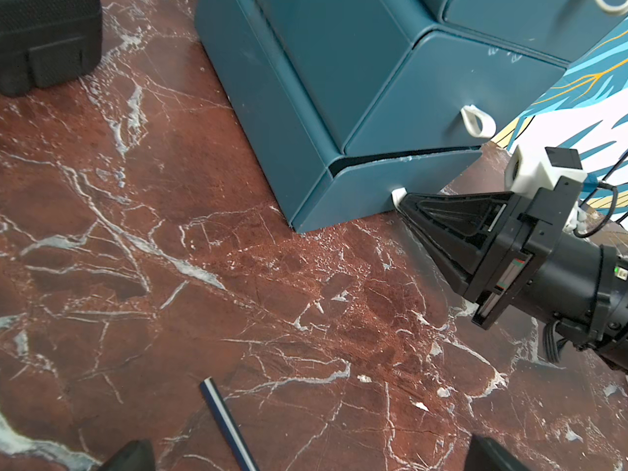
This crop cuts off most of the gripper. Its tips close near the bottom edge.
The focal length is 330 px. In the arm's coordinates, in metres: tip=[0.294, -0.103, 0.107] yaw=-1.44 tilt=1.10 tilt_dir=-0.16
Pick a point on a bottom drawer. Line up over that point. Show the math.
Bottom drawer: at (400, 179)
Going straight down, the gripper lands at: (216, 465)
Offset right in the picture: about 0.102 m
Offset up in the picture: about 0.182 m
Picture right, in the arm's axes = (cos(yaw), sin(yaw)) = (cos(-1.44), sin(-1.44)) = (0.130, -0.991)
Picture up, in the arm's axes = (-sin(yaw), cos(yaw)) = (0.991, 0.130)
Move = offset right * picture right + offset up * picture up = 0.102 * (0.130, -0.991) + 0.182 * (0.991, 0.130) = (0.194, -0.077) m
Target = tip + move = (0.294, -0.103) + (0.194, -0.077) = (0.488, -0.180) m
Distance to move = sqrt(0.194^2 + (-0.077)^2) = 0.209 m
Lined up before moving (within 0.02 m)? 0.209 >= 0.02, so no
